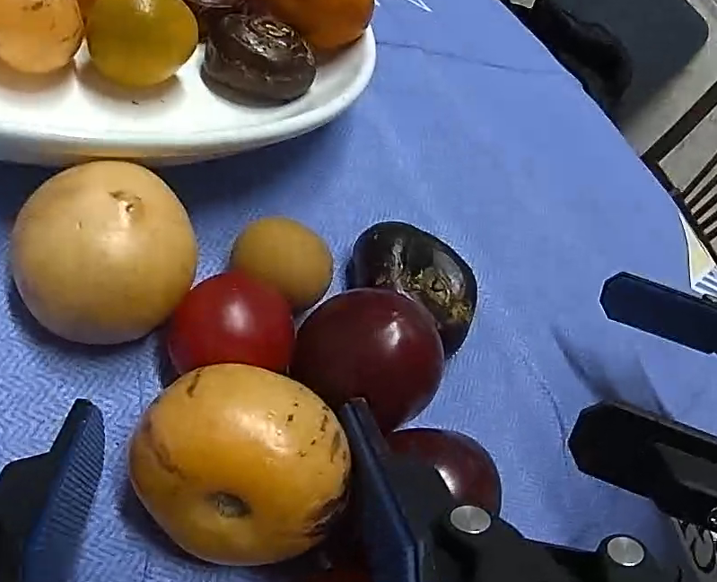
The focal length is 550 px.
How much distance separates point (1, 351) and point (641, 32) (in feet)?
4.867

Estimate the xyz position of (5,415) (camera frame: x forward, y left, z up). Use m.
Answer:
(0.105, 0.079, -0.030)

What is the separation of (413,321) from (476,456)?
36 mm

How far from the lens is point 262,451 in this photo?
0.305 ft

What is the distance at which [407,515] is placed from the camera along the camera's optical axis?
3.36 inches

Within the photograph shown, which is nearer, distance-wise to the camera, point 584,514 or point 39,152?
point 39,152

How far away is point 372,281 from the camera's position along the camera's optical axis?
0.167m

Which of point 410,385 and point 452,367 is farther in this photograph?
point 452,367

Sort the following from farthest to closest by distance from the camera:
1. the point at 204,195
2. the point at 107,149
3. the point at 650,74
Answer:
the point at 650,74 → the point at 204,195 → the point at 107,149

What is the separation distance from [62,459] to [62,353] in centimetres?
4.4

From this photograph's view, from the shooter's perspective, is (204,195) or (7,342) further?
(204,195)

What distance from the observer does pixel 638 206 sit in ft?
1.203

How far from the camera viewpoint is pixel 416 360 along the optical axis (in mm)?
134

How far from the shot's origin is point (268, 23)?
0.191 m

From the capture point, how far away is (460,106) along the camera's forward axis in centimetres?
30.0

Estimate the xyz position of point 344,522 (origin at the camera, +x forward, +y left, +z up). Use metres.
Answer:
(0.108, 0.001, -0.048)

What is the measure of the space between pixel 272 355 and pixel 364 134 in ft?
0.455

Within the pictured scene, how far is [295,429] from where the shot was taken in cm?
9.8

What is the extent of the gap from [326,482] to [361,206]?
0.128 metres

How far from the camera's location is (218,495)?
0.093 m

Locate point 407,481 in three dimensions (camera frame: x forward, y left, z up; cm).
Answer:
(9.4, -1.0, -3.3)

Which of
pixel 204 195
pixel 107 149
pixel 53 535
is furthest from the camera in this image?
pixel 204 195
